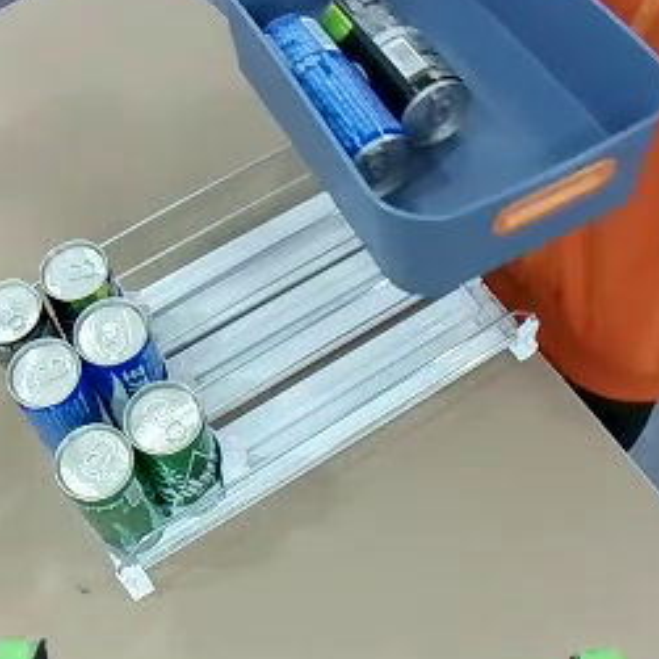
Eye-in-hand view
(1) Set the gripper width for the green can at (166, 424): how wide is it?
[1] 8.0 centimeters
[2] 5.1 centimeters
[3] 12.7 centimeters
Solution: 2
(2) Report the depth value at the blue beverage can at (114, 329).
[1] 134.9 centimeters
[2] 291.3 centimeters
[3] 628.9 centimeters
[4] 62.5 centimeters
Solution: 4
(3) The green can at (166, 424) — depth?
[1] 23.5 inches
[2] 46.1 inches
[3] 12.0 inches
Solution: 1
